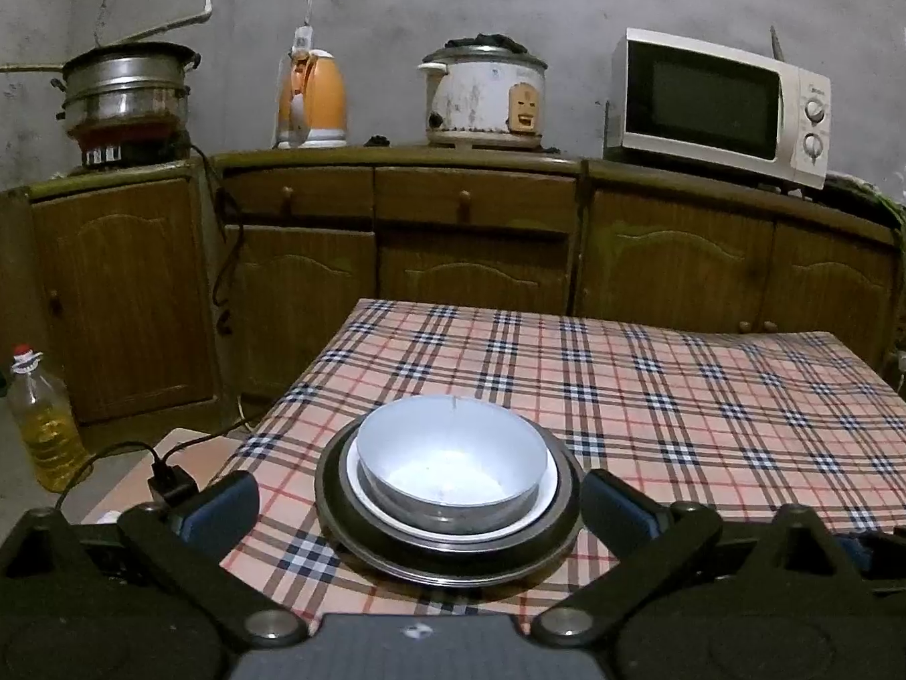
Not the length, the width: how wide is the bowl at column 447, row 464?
11.9 centimetres

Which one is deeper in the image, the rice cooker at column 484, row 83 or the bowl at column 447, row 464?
The rice cooker

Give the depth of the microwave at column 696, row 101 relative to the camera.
74.1 centimetres

